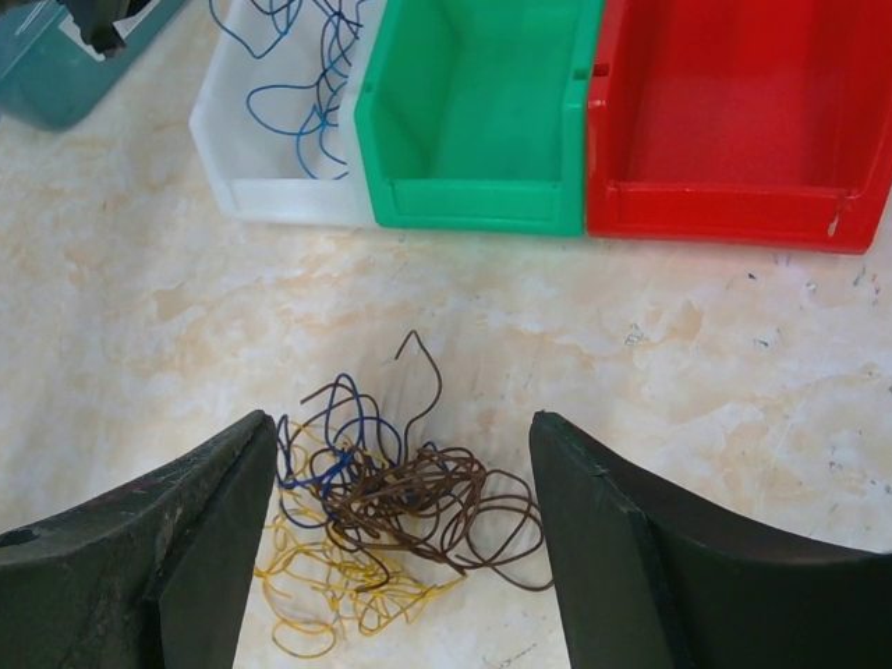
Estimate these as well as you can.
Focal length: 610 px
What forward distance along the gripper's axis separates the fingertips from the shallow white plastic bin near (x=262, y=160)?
About 10.9 in.

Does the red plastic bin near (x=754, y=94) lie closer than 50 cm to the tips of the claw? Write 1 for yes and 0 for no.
1

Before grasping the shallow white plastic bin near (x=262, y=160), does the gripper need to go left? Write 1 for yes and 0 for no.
1

